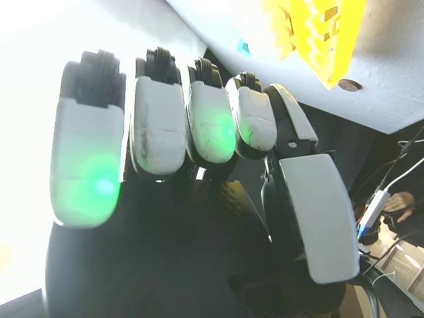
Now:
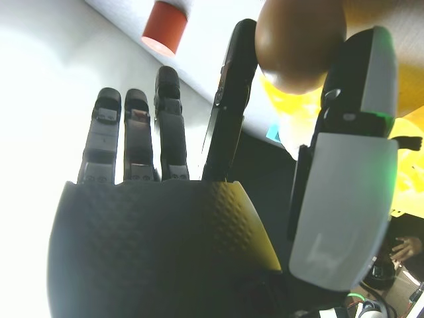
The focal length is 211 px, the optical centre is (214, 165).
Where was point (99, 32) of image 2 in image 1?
out of view
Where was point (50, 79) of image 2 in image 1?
out of view
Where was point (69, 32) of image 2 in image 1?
out of view
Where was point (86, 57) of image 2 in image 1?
out of view
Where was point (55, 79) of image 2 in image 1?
out of view
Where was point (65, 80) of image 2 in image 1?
out of view
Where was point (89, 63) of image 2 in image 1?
out of view
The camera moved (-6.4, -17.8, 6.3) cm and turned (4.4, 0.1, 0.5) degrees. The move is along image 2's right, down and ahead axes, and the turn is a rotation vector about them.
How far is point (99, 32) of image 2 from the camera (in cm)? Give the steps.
Match in image 1: out of view, so can't triangulate
Depth by eye ~ 31.7 cm
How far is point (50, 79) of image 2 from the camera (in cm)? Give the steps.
Match in image 1: out of view, so can't triangulate
Depth by eye ~ 29.6 cm
